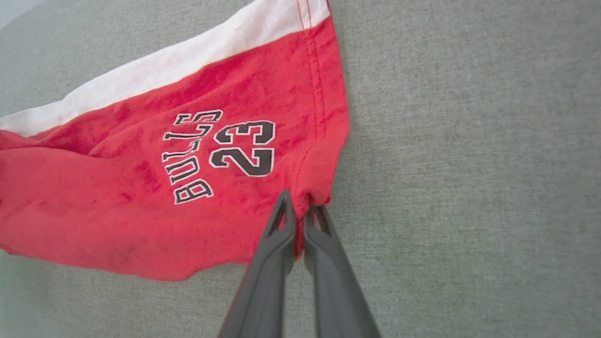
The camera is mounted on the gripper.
> In this photo, does the spot at column 303, row 80 lie less than 0.07 metres from the point the shot was taken from?
no
> When you look at this photo, can you tell me which of the two, the spot at column 383, row 315 or the spot at column 284, row 42, is positioned farther away from the camera that took it?
spot at column 284, row 42
> Find the depth of the stitched hem at column 318, row 80. In m, please.
0.144
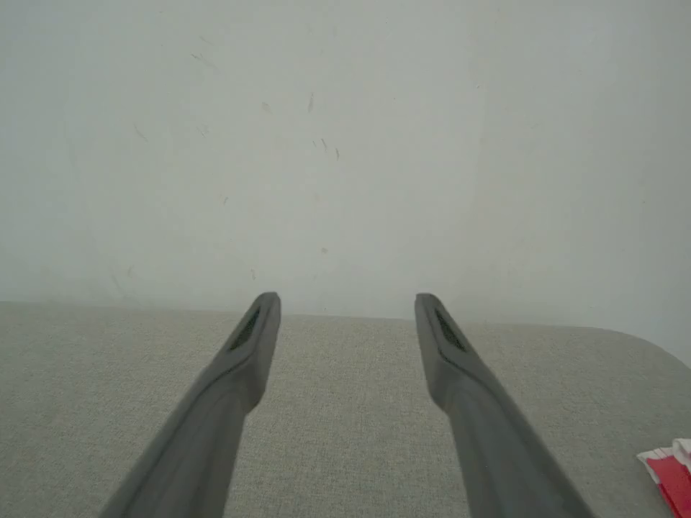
> In this photo, does the spot at column 395, row 89 lie less than 0.63 metres from the point the shot was taken from?
yes
> When you look at this photo, can you tell me which of the two, the spot at column 416, row 36 or the spot at column 299, row 391, is positioned farther away from the camera that took it?
spot at column 416, row 36
> Find the depth of the spot at column 234, row 219. In m, please.
0.559
